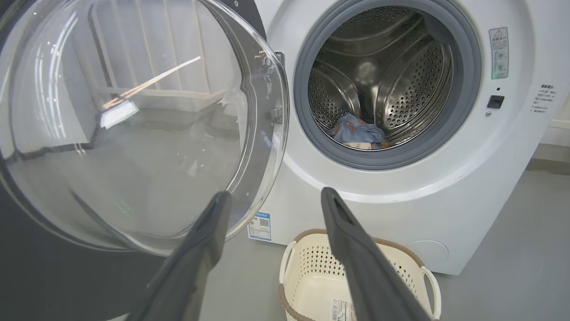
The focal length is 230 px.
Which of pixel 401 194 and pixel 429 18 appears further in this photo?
pixel 401 194

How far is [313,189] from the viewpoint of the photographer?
530 millimetres

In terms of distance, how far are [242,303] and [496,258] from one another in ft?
2.344

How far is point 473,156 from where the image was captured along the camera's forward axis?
1.400 ft

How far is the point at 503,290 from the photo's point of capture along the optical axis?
0.550 meters

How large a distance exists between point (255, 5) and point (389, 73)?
529 mm

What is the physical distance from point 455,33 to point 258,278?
658mm

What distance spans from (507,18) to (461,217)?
0.373 m

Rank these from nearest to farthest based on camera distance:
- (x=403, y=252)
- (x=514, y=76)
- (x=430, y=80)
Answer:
(x=514, y=76) < (x=403, y=252) < (x=430, y=80)

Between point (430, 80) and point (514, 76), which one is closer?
point (514, 76)

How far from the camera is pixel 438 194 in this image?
18.42 inches

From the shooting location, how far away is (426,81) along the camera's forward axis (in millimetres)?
660

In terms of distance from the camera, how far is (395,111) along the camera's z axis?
72.7 centimetres

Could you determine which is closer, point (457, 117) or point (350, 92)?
point (457, 117)

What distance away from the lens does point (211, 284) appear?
57.4 centimetres

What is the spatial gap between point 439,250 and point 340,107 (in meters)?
0.488

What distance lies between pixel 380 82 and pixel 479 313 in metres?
0.652

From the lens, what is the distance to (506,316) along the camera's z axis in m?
0.495

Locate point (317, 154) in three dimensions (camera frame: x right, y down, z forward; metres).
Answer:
(0.072, -0.013, 0.504)

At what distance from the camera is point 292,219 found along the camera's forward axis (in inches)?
23.50

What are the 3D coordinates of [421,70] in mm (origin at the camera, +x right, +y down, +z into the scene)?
(397, -263, 650)

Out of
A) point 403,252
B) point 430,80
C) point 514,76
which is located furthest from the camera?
point 430,80

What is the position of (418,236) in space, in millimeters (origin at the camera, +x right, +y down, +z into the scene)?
(311, 176, 530)
